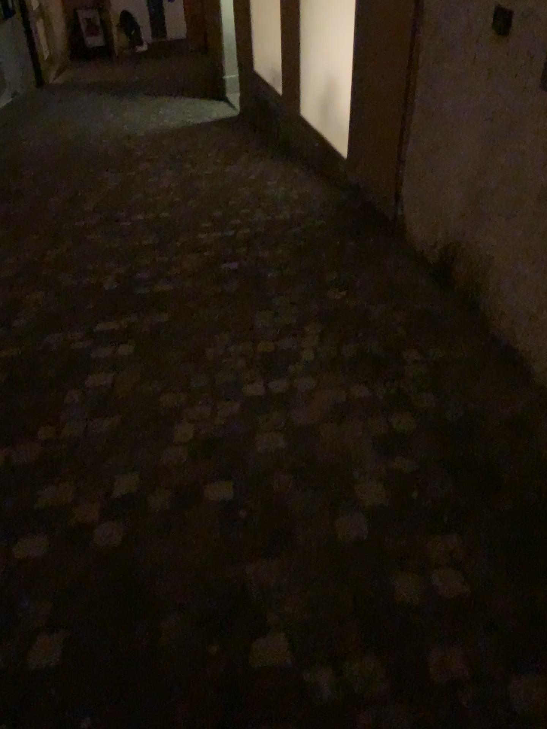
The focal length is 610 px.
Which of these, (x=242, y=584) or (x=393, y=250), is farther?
(x=393, y=250)

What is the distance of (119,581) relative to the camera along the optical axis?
1.49 meters

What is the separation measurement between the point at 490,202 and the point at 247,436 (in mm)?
1276

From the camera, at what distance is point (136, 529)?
1.64 metres

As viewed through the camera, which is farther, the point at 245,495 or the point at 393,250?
the point at 393,250

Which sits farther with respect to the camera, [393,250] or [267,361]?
[393,250]

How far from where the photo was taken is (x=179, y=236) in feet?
12.0

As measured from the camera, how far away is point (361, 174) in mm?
3891

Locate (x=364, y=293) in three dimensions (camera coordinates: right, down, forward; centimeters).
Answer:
(43, -29, 281)

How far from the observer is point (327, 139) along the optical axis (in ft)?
15.3

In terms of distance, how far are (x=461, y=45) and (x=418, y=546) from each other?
1994 mm

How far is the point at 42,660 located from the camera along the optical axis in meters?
1.31

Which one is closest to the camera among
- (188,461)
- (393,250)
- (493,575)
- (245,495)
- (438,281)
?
(493,575)

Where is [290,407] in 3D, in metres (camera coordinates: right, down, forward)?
(0.06, 0.17, 2.07)

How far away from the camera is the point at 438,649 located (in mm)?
1291

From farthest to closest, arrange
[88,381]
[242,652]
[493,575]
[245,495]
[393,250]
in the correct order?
[393,250], [88,381], [245,495], [493,575], [242,652]

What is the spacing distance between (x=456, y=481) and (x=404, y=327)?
925 millimetres

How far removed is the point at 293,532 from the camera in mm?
1606

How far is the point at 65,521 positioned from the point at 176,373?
77 cm

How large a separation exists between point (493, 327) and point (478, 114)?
82 cm

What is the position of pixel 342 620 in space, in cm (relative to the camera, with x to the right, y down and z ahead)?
(16, 60, 137)

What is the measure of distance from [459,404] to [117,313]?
1.58 meters

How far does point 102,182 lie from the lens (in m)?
4.84
